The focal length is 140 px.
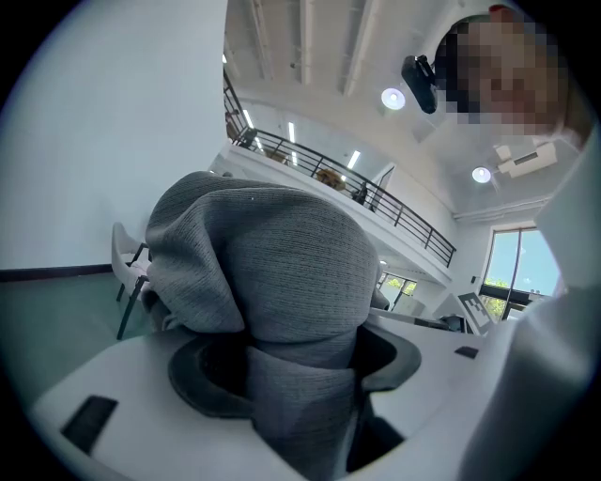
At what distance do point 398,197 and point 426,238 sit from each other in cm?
154.2

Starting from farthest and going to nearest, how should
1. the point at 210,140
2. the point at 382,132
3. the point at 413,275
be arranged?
1. the point at 413,275
2. the point at 382,132
3. the point at 210,140

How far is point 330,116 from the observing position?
3.607m

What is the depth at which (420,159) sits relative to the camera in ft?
11.000

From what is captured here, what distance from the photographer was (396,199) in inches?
140.86

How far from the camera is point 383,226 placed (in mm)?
3363

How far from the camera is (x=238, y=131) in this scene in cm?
355.1

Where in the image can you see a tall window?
(526, 273)

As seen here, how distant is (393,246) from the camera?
3.428 metres

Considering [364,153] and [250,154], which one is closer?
[250,154]

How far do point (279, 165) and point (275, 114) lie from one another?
4.209 m

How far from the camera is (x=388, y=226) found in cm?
336.2

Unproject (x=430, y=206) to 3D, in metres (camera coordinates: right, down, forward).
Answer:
(4.394, -1.212, 3.694)

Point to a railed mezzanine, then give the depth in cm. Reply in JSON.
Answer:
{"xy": [376, 193], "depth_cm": 368.5}

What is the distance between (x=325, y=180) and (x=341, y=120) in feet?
6.991

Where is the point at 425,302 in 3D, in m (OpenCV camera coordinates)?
(4.348, 2.060, 3.721)

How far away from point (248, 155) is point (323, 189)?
2285 mm

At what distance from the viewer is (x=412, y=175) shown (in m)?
3.752
